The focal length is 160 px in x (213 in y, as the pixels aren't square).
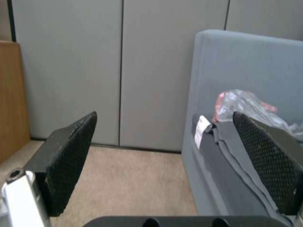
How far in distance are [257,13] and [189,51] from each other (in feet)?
1.291

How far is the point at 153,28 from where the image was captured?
2.782 feet

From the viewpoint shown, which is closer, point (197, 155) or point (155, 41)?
point (197, 155)

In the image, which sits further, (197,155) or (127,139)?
(127,139)

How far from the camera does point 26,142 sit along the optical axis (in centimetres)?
92.5

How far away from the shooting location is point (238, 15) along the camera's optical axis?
33.03 inches

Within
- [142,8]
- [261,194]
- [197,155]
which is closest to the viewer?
[261,194]

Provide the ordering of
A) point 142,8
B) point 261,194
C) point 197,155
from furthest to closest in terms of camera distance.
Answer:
point 142,8 → point 197,155 → point 261,194

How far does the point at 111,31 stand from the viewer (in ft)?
2.773

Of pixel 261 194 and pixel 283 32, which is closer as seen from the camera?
pixel 261 194

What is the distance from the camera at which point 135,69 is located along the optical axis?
2.964ft

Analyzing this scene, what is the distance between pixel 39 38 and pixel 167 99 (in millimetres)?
761

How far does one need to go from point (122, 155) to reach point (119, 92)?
0.292m

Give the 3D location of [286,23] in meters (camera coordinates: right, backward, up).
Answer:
(0.754, -0.853, 0.373)

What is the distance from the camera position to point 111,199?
68.6 centimetres

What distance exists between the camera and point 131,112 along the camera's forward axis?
0.974 meters

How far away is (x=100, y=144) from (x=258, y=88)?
938mm

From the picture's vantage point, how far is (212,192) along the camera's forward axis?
0.471 meters

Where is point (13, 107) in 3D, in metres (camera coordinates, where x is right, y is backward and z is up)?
(-0.737, -0.821, 0.026)

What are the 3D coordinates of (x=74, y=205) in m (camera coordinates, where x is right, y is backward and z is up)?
(-0.319, -0.640, -0.284)

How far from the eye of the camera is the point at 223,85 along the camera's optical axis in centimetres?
76.5

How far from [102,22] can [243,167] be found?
2.673ft

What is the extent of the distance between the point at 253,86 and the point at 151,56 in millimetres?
540
